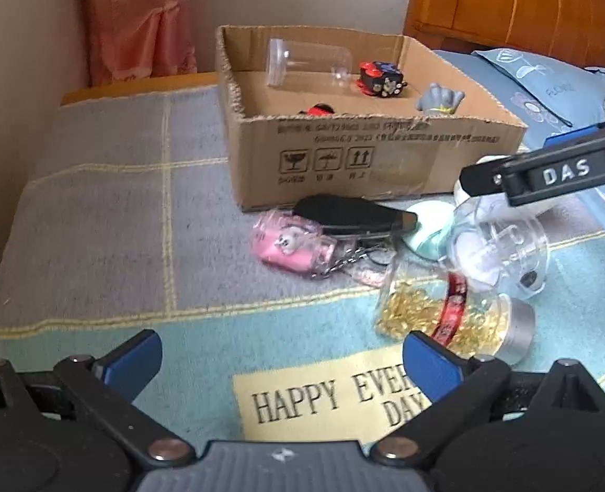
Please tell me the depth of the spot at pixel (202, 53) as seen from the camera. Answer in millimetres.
1042 mm or so.
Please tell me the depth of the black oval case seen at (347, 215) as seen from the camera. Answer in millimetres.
262 mm or so.
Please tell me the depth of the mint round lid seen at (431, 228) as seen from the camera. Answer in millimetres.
263 mm or so.
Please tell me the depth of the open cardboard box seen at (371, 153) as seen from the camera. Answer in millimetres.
268 mm or so.
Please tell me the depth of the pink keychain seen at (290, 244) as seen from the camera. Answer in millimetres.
236 mm or so.
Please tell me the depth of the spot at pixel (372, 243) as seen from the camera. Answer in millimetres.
273 mm or so.
